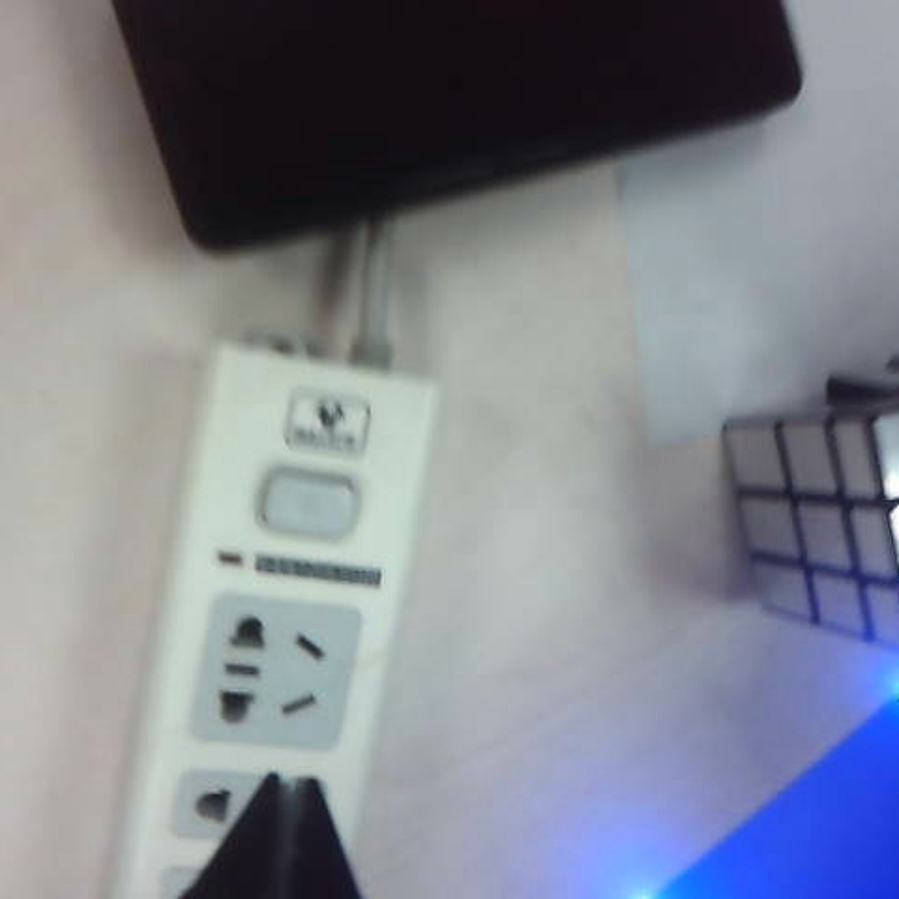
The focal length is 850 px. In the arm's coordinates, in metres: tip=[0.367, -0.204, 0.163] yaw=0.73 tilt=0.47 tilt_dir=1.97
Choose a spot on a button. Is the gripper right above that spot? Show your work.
Button: pixel (306, 504)
Spot straight below the gripper: (260, 587)
Offset right in the image ≈ 0.010 m
Offset up in the image ≈ 0.020 m
Image right, in the arm's axes = (cos(yaw), sin(yaw)) = (cos(0.73), sin(0.73)) = (0.745, 0.667)
Image up, in the arm's axes = (-sin(yaw), cos(yaw)) = (-0.667, 0.745)
Move = offset right · image right + offset up · image up = 0.010 · (0.745, 0.667) + 0.020 · (-0.667, 0.745) = (-0.006, 0.022) m
Target = tip + move = (0.367, -0.204) + (-0.006, 0.022) = (0.361, -0.182) m
Distance to move = √((-0.006)² + 0.022²) = 0.023 m
Lined up (within 0.02 m)? 0.023 ≥ 0.02, so no
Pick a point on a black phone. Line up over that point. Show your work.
Black phone: pixel (306, 113)
Spot straight below the gripper: (260, 587)
Offset right in the image ≈ 0.009 m
Offset up in the image ≈ 0.109 m
Image right, in the arm's axes = (cos(yaw), sin(yaw)) = (cos(0.73), sin(0.73)) = (0.745, 0.667)
Image up, in the arm's axes = (-sin(yaw), cos(yaw)) = (-0.667, 0.745)
Move = offset right · image right + offset up · image up = 0.009 · (0.745, 0.667) + 0.109 · (-0.667, 0.745) = (-0.066, 0.087) m
Target = tip + move = (0.367, -0.204) + (-0.066, 0.087) = (0.301, -0.117) m
Distance to move = √((-0.066)² + 0.087²) = 0.109 m
Lined up to begin with (within 0.02 m)? 0.109 ≥ 0.02, so no
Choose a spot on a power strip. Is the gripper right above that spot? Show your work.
Power strip: pixel (309, 459)
Spot straight below the gripper: (260, 587)
Offset right in the image ≈ 0.010 m
Offset up in the image ≈ 0.030 m
Image right, in the arm's axes = (cos(yaw), sin(yaw)) = (cos(0.73), sin(0.73)) = (0.745, 0.667)
Image up, in the arm's axes = (-sin(yaw), cos(yaw)) = (-0.667, 0.745)
Move = offset right · image right + offset up · image up = 0.010 · (0.745, 0.667) + 0.030 · (-0.667, 0.745) = (-0.013, 0.029) m
Target = tip + move = (0.367, -0.204) + (-0.013, 0.029) = (0.354, -0.175) m
Distance to move = √((-0.013)² + 0.029²) = 0.032 m
Lined up (within 0.02 m)? 0.032 ≥ 0.02, so no
